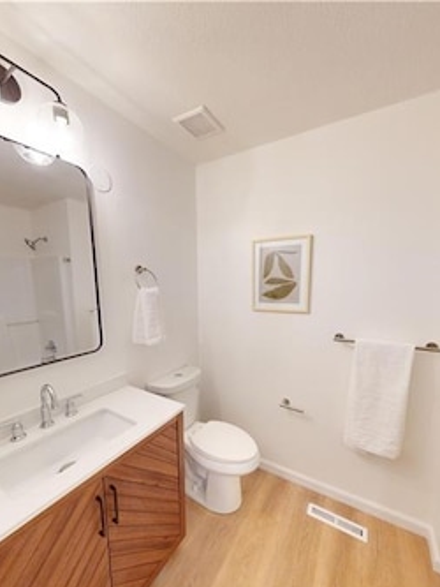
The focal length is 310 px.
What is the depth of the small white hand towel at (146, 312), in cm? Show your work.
Endpoints: (148, 287), (148, 345)
True size ≈ 29.8 cm
Size in pixels = 345 - 287 = 58 px
Depth = focal length · true size / size in pixels = 310 · 29.8 / 58 = 159.3 cm
